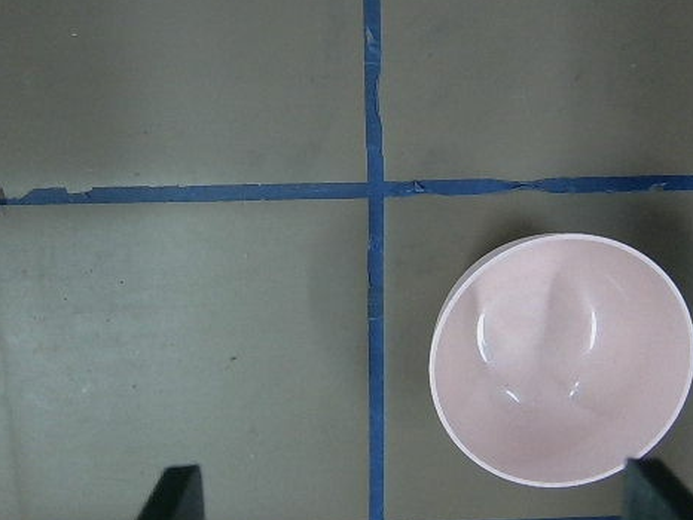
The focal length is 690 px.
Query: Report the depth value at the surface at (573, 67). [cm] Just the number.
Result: 40
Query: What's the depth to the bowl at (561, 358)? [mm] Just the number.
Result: 446
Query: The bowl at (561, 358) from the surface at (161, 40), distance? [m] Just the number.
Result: 0.32
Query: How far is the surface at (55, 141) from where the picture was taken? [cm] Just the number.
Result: 41
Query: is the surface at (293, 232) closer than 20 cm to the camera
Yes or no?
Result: No
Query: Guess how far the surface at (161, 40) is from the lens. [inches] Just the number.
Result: 16
